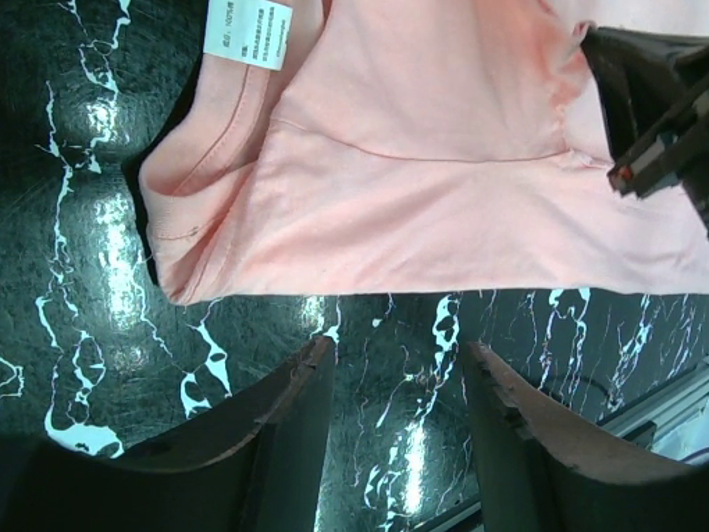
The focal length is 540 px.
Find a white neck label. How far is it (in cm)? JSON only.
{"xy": [246, 28], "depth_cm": 21.2}
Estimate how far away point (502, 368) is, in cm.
11.7
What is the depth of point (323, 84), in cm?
23.5
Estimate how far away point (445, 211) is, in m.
0.320
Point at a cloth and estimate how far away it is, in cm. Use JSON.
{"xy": [420, 150], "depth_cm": 29.2}
